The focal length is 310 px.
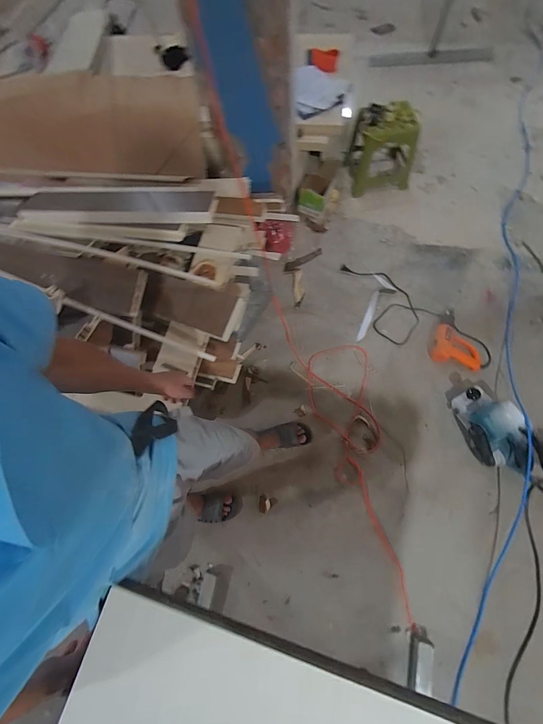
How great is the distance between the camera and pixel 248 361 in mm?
1499

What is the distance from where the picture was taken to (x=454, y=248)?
5.453 feet

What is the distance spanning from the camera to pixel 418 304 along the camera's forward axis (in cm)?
153.9

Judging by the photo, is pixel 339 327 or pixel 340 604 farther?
pixel 339 327

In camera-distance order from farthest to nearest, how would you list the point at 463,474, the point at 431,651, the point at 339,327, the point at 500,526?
the point at 339,327 → the point at 463,474 → the point at 500,526 → the point at 431,651

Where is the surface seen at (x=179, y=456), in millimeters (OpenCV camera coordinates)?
(-187, 192, 640)

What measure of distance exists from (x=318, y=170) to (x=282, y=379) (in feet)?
4.842

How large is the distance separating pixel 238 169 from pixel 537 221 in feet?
5.322

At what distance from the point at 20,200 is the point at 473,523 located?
7.600 ft

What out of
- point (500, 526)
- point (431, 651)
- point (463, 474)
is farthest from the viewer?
point (463, 474)

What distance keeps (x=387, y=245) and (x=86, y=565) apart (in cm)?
181.9

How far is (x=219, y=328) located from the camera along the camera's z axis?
3.302 feet

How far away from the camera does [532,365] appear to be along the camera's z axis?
1457 mm

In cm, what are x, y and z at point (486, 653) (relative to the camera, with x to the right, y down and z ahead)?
(74.0, 100.4, 108.8)

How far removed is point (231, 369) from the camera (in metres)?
1.096

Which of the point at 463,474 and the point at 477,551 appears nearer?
the point at 477,551

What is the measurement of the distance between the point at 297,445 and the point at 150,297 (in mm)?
802

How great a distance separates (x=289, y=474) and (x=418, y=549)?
57.8 cm

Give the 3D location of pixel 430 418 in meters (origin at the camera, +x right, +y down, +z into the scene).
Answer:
(0.685, 0.244, 1.354)

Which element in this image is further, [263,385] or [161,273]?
[263,385]

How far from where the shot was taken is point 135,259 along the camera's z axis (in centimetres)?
111.3

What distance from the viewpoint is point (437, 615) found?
3.605 feet

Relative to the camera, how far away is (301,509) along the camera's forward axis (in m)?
1.269
